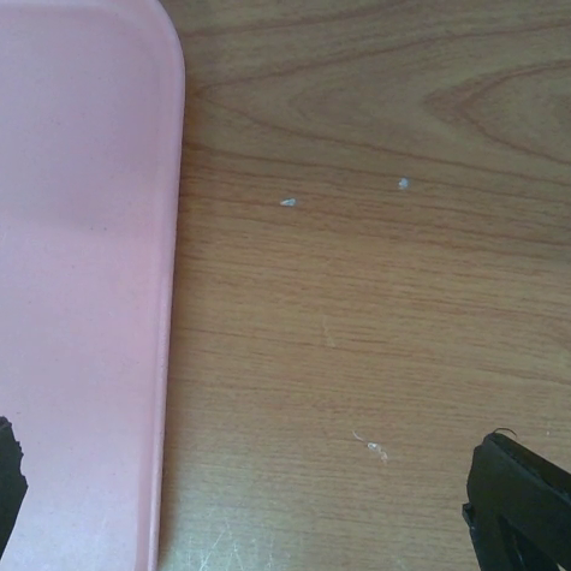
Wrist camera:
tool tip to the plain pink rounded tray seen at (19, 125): 12.6 cm
